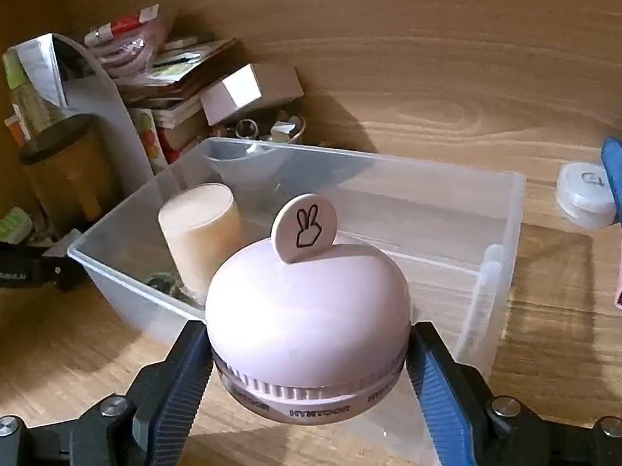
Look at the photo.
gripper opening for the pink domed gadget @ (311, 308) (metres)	0.06
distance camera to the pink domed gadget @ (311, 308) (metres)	0.09
